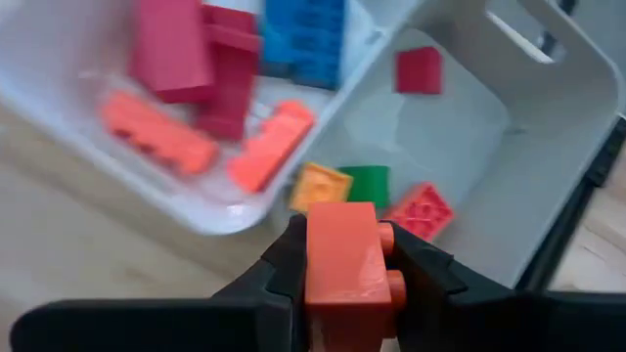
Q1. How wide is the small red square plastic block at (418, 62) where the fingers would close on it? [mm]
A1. The span of the small red square plastic block at (418, 62) from edge to edge is 34 mm.

